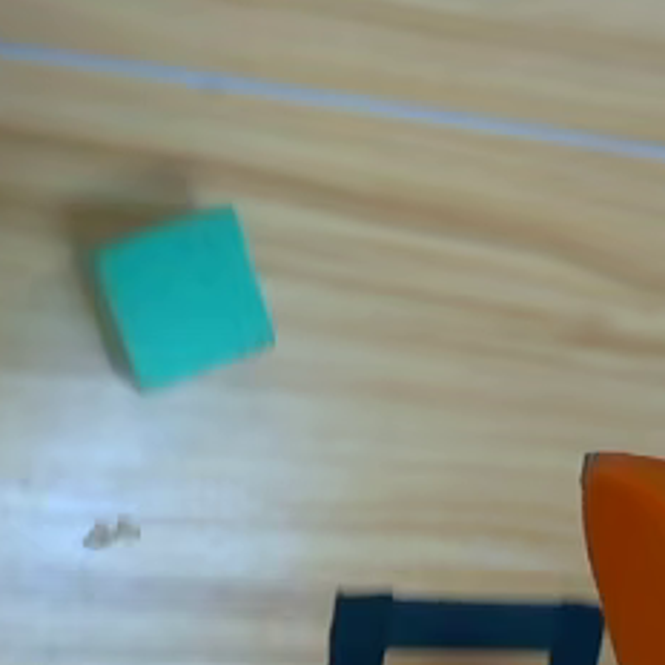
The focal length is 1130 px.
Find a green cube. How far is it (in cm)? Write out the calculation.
Position in the image: (176, 288)
Edges: (109, 325), (255, 272)
Span in the image = sqrt((255 - 109)^2 + (325 - 272)^2) = 155 px
Real span: about 4.2 cm
Depth = focal length * real span / span in the image = 1130 * 4.2 / 155 = 30.6 cm
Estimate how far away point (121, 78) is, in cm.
32.6
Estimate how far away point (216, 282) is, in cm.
30.2
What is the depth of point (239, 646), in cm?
36.6
